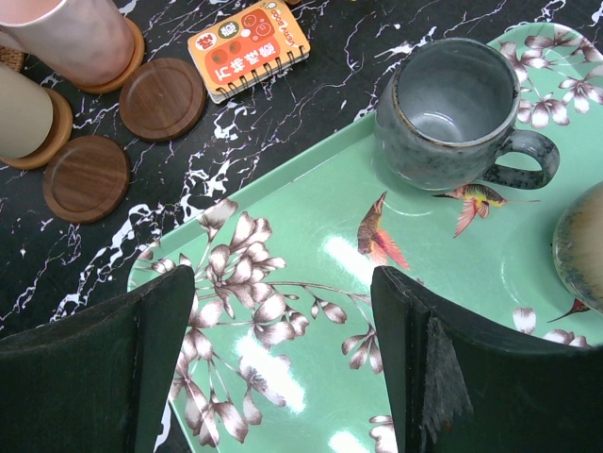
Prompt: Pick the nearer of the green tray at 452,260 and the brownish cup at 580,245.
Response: The brownish cup.

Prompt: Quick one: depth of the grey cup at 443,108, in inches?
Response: ~12.1 inches.

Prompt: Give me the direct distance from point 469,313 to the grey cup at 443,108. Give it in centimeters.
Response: ~25.8 centimeters.

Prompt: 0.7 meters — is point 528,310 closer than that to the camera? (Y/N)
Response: Y.

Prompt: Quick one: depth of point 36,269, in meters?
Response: ~0.351 meters.

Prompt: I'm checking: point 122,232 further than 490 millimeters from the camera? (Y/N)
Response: N.

